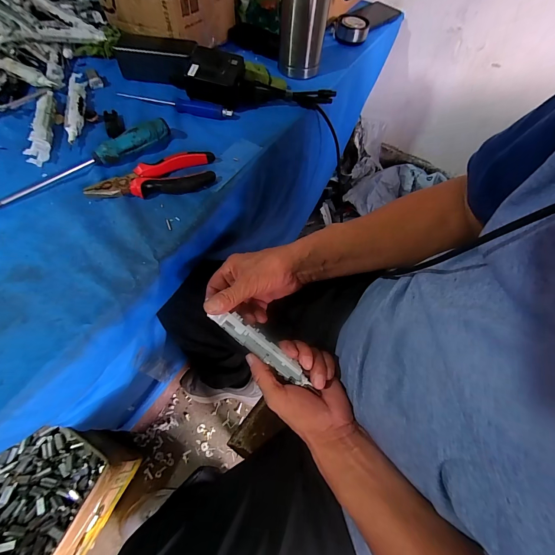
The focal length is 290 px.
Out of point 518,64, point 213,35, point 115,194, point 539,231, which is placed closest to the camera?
point 539,231

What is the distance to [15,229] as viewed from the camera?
34.6 centimetres

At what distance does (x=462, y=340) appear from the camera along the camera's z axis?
0.222 m

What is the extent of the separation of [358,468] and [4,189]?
0.525 metres

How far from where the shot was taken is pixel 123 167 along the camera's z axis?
40.5 centimetres

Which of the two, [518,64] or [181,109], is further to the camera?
[518,64]

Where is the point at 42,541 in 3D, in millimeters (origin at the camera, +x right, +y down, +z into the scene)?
(-521, 586, 649)

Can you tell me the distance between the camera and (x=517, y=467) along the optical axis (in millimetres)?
168

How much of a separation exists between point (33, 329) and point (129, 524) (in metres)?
0.655

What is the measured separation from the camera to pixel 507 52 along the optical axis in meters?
0.687

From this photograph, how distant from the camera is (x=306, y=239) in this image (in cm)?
34.2

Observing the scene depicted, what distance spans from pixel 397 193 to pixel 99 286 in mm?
972

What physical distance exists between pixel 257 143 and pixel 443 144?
740 millimetres

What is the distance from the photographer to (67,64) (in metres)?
0.517

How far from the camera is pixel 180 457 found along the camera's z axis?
780 mm

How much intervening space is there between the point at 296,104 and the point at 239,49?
0.197 meters

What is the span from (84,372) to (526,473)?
1.230 ft

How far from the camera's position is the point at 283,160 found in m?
0.490

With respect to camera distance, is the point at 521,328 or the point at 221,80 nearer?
the point at 521,328

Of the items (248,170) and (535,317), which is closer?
(535,317)

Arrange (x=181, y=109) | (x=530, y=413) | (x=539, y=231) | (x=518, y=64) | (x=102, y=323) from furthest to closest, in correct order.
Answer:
(x=518, y=64), (x=181, y=109), (x=102, y=323), (x=539, y=231), (x=530, y=413)

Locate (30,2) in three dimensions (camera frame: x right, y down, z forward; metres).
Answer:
(-0.443, -0.494, 0.526)

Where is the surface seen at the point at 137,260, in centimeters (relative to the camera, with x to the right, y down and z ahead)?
(-15.8, -1.9, 33.0)
